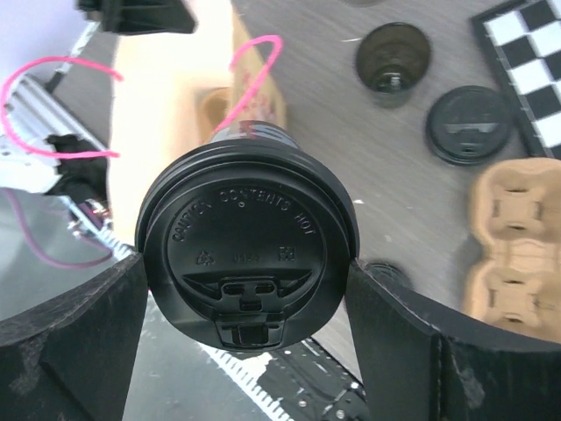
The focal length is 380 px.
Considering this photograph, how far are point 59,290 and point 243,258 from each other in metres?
0.674

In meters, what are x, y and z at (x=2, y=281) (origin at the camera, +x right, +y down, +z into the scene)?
(-0.552, 0.140, 0.708)

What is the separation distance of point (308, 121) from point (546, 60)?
30.4 cm

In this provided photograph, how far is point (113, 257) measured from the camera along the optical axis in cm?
64.4

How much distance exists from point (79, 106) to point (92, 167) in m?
0.211

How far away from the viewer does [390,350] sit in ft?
0.318

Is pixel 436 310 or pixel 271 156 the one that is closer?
pixel 436 310

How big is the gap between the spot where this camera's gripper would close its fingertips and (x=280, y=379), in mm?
465

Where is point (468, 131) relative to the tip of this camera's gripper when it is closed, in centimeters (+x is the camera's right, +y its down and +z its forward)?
(21.8, -10.7, 28.0)

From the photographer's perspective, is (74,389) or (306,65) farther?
(306,65)

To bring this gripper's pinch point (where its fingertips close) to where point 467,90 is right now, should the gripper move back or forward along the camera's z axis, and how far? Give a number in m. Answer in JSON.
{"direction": "forward", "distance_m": 0.284}

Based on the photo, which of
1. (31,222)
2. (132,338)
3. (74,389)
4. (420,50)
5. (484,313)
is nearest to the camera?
(74,389)

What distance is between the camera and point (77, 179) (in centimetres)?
53.0

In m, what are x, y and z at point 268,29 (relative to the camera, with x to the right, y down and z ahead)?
(-0.020, -0.289, 0.607)

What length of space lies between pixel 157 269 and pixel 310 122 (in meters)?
0.475

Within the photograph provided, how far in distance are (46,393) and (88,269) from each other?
2.178 feet

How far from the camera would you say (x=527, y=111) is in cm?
48.9

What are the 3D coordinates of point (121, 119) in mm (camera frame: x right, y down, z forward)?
(-148, -84, 343)

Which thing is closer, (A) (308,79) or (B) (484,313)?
(B) (484,313)

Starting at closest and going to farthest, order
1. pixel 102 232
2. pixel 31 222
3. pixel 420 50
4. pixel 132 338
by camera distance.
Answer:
pixel 132 338 → pixel 420 50 → pixel 102 232 → pixel 31 222

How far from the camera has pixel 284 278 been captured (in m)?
0.143

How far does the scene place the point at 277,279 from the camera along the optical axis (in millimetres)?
142

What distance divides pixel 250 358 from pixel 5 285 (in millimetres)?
519

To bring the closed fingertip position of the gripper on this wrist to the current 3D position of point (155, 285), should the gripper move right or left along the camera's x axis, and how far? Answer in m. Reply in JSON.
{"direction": "left", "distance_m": 0.034}

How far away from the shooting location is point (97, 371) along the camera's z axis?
3.56 inches

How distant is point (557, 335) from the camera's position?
1.398ft

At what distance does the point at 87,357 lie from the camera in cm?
8.4
